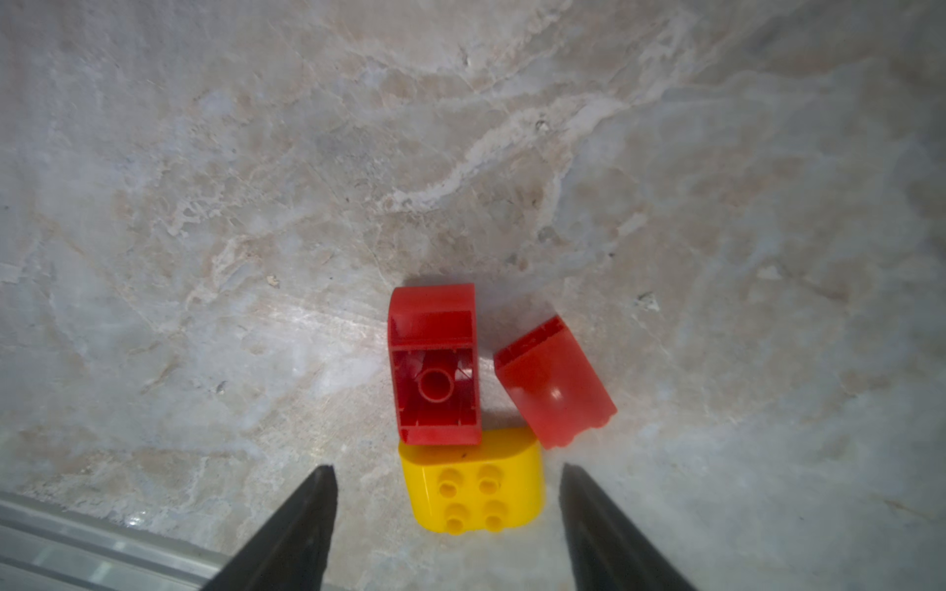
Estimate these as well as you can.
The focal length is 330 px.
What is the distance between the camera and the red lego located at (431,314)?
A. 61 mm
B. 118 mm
B.
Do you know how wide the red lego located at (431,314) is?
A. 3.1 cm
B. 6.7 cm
A.
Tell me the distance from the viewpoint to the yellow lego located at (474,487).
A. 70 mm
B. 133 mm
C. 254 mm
B.
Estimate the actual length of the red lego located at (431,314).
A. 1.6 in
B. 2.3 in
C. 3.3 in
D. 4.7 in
B.
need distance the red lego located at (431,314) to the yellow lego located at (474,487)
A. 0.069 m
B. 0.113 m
A.
